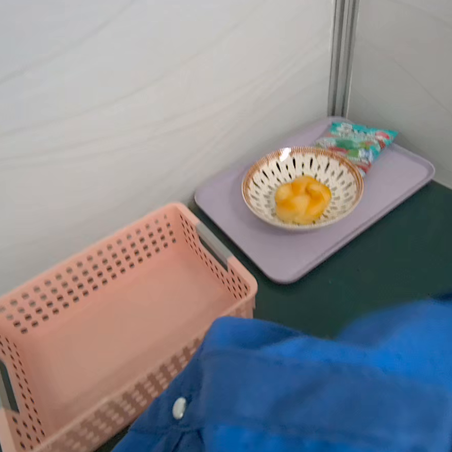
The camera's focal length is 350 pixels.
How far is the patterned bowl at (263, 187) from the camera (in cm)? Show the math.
Physical span ≈ 20.0 cm
Edge pixels: (242, 188), (363, 188)
Apparent span = 363 − 242 = 121 px
Distance from the camera = focal length × physical span ÷ apparent span = 350 × 20.0 ÷ 121 = 57.9 cm
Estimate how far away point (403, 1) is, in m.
0.552
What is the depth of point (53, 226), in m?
0.499
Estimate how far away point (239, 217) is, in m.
0.580
